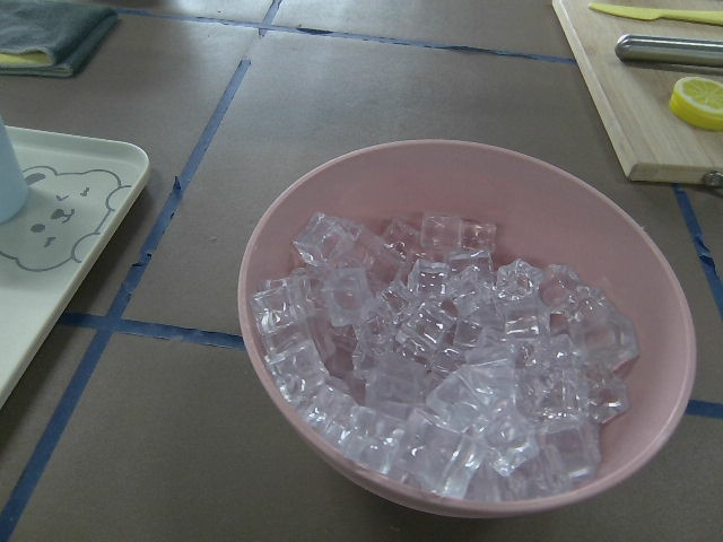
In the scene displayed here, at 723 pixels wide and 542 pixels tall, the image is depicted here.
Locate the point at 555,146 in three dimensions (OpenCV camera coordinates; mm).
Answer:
(170, -113, 463)

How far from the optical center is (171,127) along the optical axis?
1.492ft

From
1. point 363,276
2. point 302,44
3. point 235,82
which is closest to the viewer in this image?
point 363,276

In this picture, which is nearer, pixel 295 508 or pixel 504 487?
pixel 504 487

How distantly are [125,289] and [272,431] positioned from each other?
14.1 cm

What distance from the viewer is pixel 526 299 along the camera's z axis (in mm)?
272

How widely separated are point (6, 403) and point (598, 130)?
0.50 m

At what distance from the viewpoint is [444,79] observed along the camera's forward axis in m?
0.53

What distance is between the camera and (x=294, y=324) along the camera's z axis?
0.24m

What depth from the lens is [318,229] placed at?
0.28 meters

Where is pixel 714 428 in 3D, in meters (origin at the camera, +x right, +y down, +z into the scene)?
(0.204, 0.089, 0.302)

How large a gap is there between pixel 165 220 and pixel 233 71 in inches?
8.17

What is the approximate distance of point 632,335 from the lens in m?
0.26

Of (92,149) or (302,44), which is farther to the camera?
(302,44)

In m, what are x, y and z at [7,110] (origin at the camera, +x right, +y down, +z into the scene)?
(-0.312, -0.144, 0.459)

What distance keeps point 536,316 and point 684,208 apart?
0.787 feet

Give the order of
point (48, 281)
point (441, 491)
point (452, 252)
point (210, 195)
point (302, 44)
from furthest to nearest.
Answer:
point (302, 44) → point (210, 195) → point (48, 281) → point (452, 252) → point (441, 491)

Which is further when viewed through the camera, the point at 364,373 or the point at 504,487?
the point at 364,373

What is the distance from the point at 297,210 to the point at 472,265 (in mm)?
101

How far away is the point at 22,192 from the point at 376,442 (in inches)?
12.82

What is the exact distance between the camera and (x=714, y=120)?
0.45 metres

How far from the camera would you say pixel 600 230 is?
281 millimetres

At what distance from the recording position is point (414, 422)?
0.728ft
